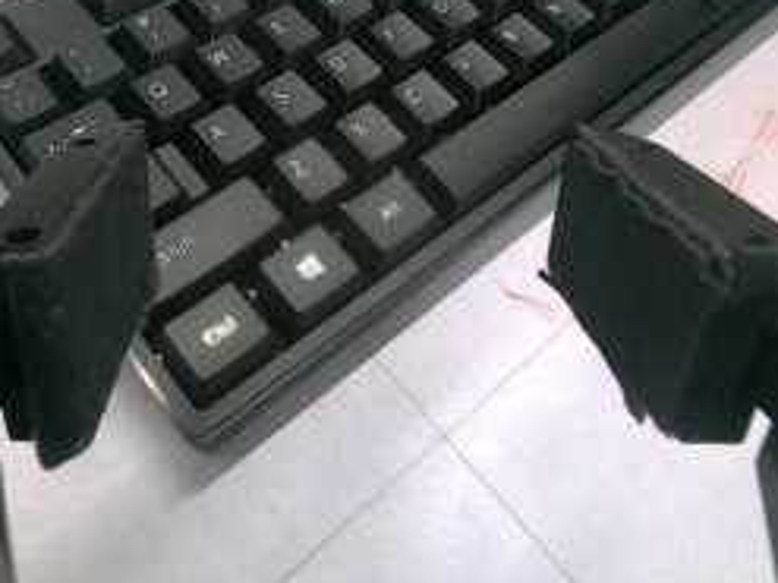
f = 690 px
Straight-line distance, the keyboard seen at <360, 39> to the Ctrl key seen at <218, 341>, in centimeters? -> 9.4 cm
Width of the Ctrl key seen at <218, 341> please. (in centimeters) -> 2.0 cm
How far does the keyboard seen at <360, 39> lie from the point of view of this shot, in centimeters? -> 18.4 cm
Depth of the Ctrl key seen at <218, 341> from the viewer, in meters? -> 0.137 m
